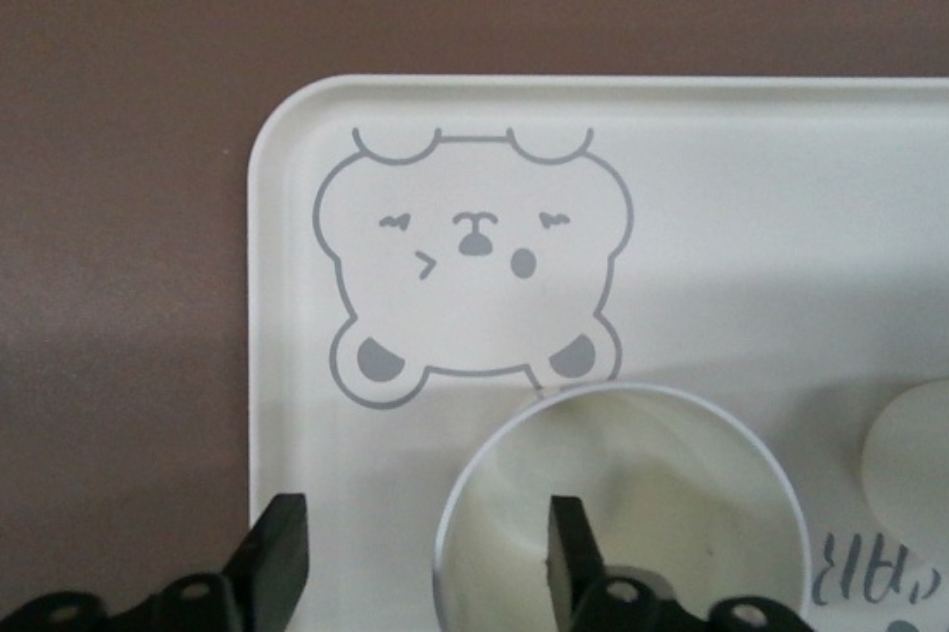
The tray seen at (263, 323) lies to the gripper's left.
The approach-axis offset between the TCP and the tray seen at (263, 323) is 5 cm.
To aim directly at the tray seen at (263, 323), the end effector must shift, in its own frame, up.
